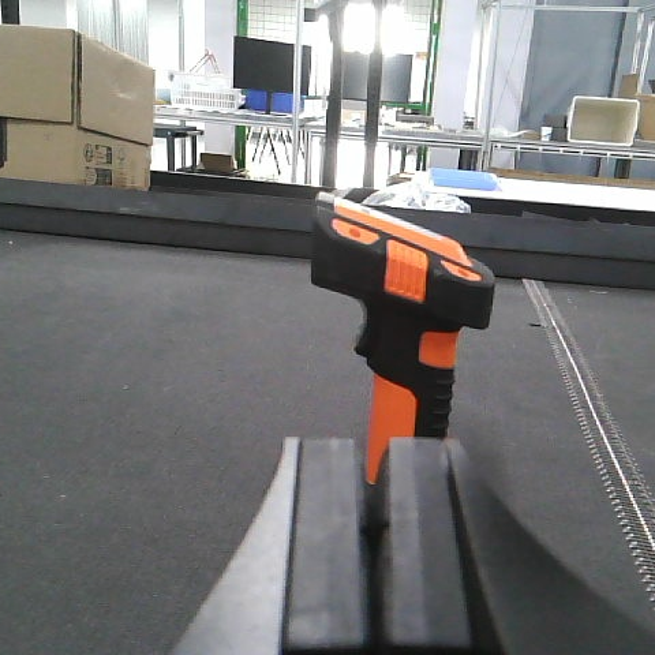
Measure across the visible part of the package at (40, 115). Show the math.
Physical size: about 21.6 cm
Endpoints: (35, 179), (47, 29)
Size in pixels = sqrt((47 - 35)^2 + (179 - 29)^2) = 150 px
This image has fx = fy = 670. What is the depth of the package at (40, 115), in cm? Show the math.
Distance = focal length * physical size / size in pixels = 670 * 21.6 / 150 = 96.5 cm
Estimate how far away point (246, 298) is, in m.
0.791
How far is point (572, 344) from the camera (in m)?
0.702
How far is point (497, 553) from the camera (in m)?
0.083
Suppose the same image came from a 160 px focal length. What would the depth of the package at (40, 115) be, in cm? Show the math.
Distance = focal length * physical size / size in pixels = 160 * 21.6 / 150 = 23.0 cm
